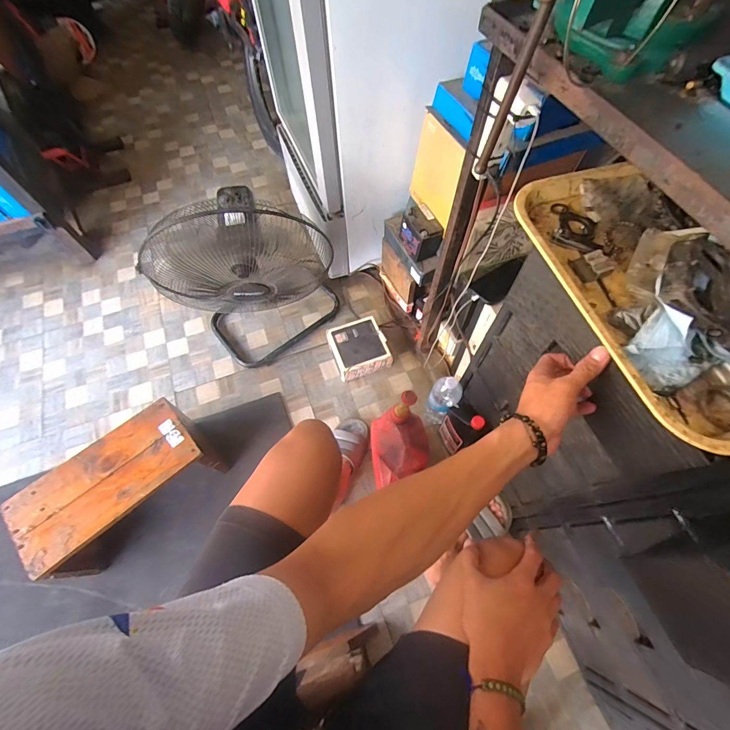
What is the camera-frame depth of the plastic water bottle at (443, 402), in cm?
103.5
